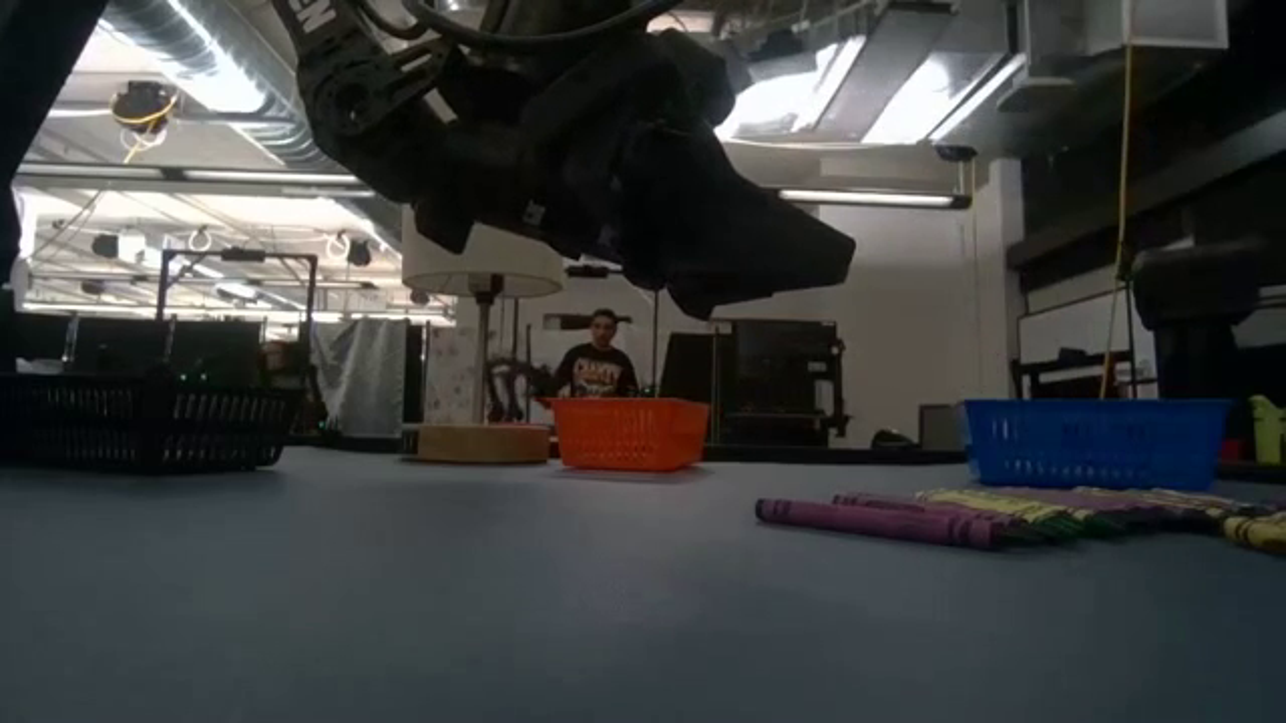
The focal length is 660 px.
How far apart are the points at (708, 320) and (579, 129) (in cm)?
17.3
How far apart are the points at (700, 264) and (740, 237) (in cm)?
2.0
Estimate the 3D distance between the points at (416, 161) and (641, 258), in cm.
13.1
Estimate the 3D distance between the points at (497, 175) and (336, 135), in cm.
8.3
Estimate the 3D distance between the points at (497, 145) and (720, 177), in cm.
11.5
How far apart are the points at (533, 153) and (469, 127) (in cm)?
4.3
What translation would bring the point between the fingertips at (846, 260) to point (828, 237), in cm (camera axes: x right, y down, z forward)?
-1.2, -0.7, -1.4
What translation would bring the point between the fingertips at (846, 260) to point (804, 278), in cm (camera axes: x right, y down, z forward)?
-1.4, 0.6, 1.7
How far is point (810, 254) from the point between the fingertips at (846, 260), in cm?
2.4
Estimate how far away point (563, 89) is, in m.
0.330
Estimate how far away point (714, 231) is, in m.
0.274
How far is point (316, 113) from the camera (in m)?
0.328
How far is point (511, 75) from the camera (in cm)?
32.4
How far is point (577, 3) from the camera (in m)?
0.327
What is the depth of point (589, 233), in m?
0.305
